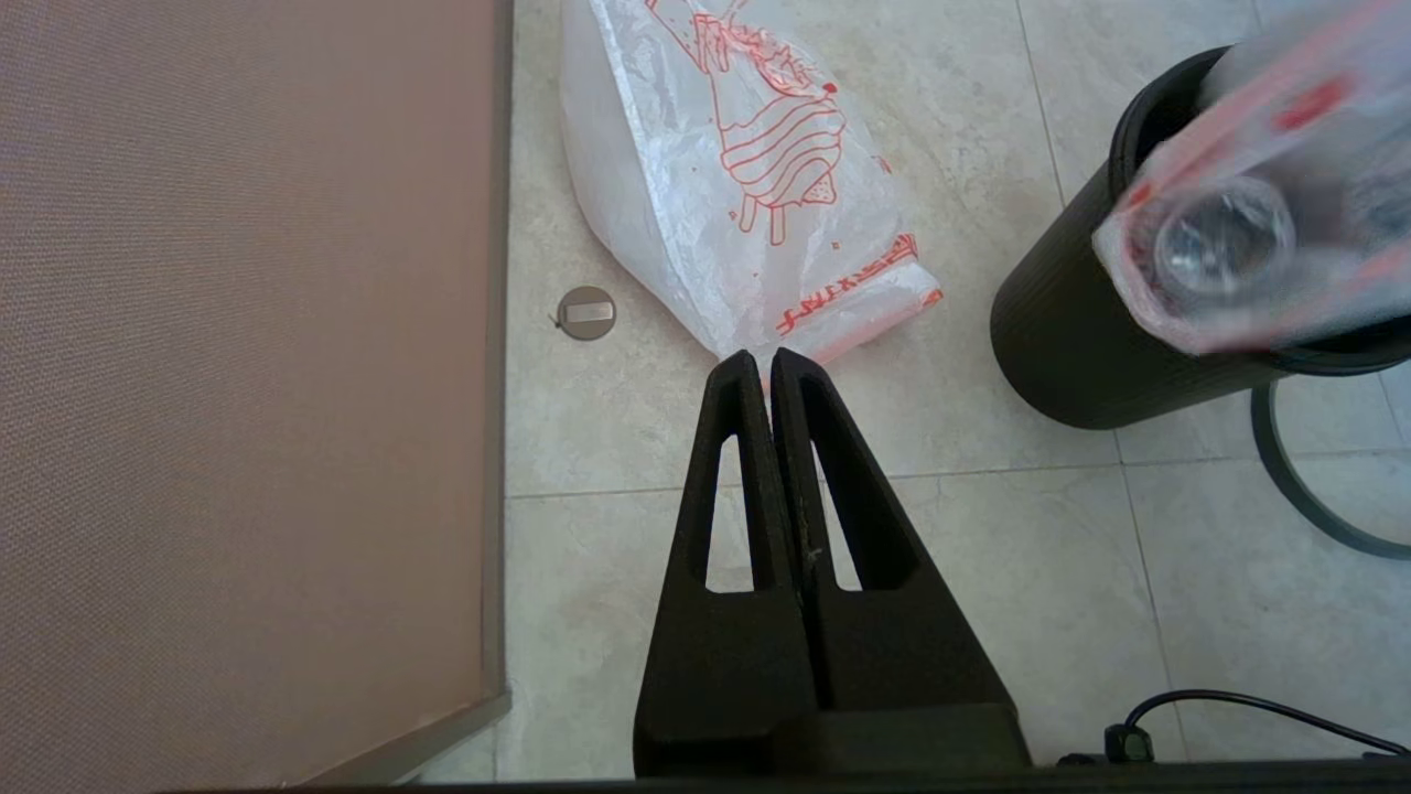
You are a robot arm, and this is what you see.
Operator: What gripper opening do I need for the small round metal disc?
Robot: 2.2 inches
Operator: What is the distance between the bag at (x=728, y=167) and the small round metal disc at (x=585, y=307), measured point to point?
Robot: 7.8 inches
